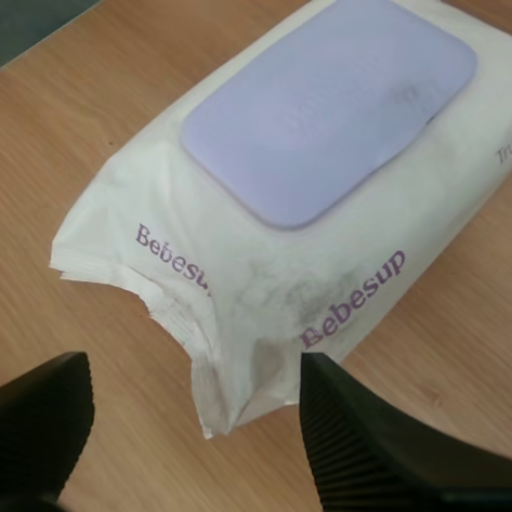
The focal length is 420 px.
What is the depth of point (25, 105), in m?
0.270
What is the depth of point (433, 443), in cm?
6.6
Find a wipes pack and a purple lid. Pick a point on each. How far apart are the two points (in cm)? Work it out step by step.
Wipes pack: pixel (244, 314), depth ≈ 14.5 cm
Purple lid: pixel (330, 109), depth ≈ 15.2 cm
Difference in the image plane ≈ 8.0 cm
Depth difference = 15.2 - 14.5 = 0.7 cm
Total distance = sqrt(difference in the image plane^2 + depth difference^2) = sqrt(8.0^2 + 0.7^2) = 8.0 cm
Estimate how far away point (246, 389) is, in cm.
14.2
